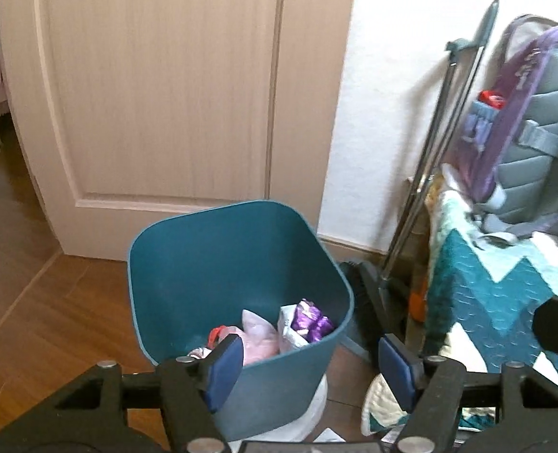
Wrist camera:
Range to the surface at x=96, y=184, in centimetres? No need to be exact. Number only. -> 80
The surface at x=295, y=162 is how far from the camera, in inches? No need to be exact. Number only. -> 29
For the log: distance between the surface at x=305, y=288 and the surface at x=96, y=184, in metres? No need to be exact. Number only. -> 0.62
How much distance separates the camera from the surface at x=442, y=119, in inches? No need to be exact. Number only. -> 25
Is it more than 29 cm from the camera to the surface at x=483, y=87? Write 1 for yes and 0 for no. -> 1
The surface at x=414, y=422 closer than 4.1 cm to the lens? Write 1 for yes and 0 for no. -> 0
